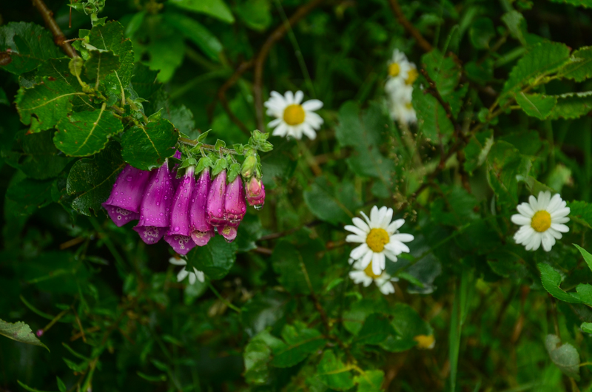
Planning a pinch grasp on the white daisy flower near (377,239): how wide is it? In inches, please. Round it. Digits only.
2
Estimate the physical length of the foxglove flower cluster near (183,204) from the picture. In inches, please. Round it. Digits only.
3
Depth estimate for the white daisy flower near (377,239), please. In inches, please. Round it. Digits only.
15
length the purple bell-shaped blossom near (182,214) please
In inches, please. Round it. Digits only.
2
